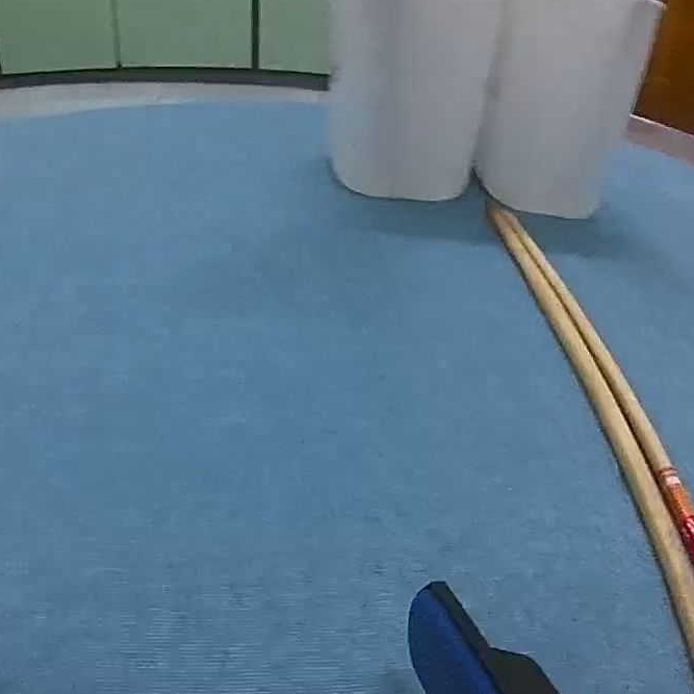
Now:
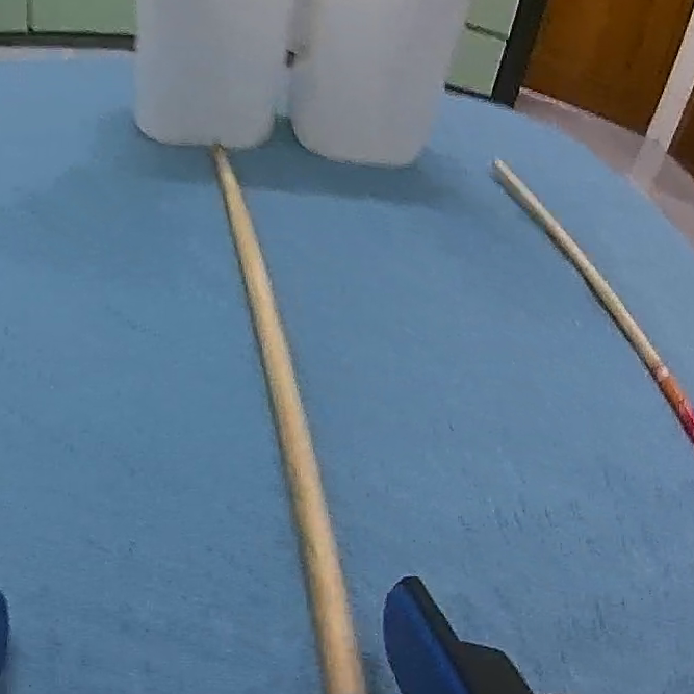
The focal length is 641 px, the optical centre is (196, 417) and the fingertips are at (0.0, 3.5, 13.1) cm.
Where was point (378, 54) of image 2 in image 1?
[564, 109]
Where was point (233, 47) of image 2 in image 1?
[437, 102]
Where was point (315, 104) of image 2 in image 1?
[504, 157]
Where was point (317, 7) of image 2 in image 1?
[508, 62]
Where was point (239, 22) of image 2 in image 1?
[442, 77]
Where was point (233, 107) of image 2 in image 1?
[436, 161]
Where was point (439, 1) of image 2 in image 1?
[623, 58]
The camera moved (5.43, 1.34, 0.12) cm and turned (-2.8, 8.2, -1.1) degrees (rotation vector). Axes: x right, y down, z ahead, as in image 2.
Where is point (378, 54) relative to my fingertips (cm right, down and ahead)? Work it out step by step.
In image 1: (564, 109)
Lens distortion: too large to triangulate
Estimated depth ≈ 23.7 cm
Right of the camera ≈ 7.9 cm
Down from the camera ≈ -15.8 cm
Offset = (right, down, depth) - fingertips = (7.9, -15.8, 23.7) - (0.0, 3.5, 13.1) = (7.9, -19.3, 10.6) cm
Between the fingers? no
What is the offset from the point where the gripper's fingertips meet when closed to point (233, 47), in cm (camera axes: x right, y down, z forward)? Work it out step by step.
In image 1: (437, 102)
Lens distortion: too large to triangulate
Estimated depth ≈ 23.6 cm
Right of the camera ≈ 1.6 cm
Down from the camera ≈ -15.6 cm
Offset = (right, down, depth) - fingertips = (1.6, -15.6, 23.6) - (0.0, 3.5, 13.1) = (1.6, -19.1, 10.5) cm
Between the fingers? no
